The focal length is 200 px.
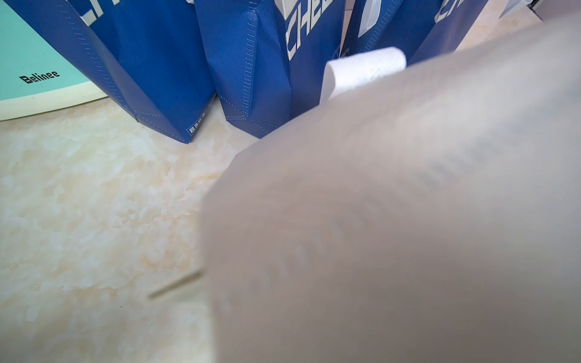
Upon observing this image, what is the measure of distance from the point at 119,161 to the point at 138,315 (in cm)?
20.1

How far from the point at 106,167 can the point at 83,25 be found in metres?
0.223

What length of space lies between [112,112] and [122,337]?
0.311 m

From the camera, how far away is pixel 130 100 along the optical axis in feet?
0.661

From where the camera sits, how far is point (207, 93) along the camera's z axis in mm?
262

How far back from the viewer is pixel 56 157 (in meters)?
0.305

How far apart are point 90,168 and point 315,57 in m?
0.347

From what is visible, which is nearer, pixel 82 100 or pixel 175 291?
pixel 175 291

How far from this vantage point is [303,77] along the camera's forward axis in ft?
0.658

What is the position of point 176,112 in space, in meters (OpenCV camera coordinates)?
(-0.131, -0.065, 0.231)

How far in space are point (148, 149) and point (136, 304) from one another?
0.647ft

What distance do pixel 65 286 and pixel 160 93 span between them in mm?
244

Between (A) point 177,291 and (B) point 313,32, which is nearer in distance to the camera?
(B) point 313,32

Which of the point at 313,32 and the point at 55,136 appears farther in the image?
the point at 55,136

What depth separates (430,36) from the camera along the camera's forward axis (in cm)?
23.4

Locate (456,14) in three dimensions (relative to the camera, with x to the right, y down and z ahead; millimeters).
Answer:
(188, -171, 233)

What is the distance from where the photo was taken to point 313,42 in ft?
0.629

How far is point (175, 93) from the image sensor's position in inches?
8.62

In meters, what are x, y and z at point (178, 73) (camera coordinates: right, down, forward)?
(-0.120, -0.100, 0.214)

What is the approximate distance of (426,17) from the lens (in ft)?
0.727

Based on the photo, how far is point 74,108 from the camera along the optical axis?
13.47 inches

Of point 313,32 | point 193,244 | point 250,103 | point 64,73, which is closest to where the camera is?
point 313,32

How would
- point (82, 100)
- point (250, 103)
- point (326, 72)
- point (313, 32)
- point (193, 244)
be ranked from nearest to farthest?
point (326, 72)
point (313, 32)
point (250, 103)
point (193, 244)
point (82, 100)
